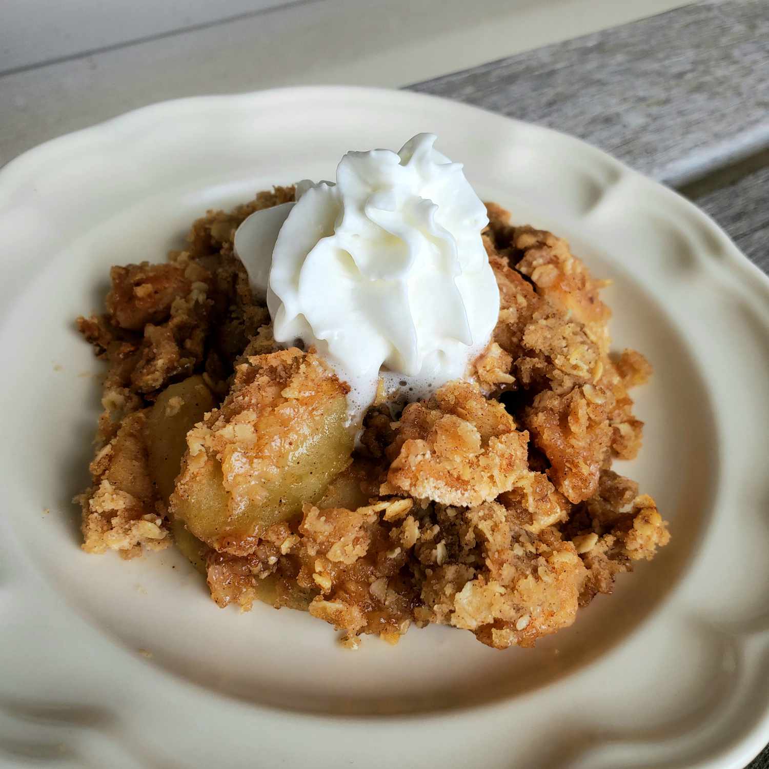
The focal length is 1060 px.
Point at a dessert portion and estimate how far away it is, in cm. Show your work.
Location: (372, 411)
Opposite edges: (86, 338), (653, 504)
Apparent size = √((653 - 86)² + (504 - 338)²) = 591 px
Real size ≈ 13.1 cm
Distance from the camera = focal length · real size / apparent size = 1060 · 13.1 / 591 = 23.5 cm
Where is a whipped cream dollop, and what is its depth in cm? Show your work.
Location: (380, 270)
Opposite edges: (297, 191), (472, 358)
Apparent size = √((472 - 297)² + (358 - 191)²) = 242 px
Real size ≈ 5.3 cm
Distance from the camera = focal length · real size / apparent size = 1060 · 5.3 / 242 = 23.2 cm
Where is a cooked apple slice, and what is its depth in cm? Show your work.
Location: (263, 450)
Opposite edges: (198, 537), (327, 366)
Apparent size = √((327 - 198)² + (537 - 366)²) = 214 px
Real size ≈ 4.6 cm
Distance from the camera = focal length · real size / apparent size = 1060 · 4.6 / 214 = 22.8 cm
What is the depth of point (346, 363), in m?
0.235
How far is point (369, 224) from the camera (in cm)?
23.2
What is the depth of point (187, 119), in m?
0.310
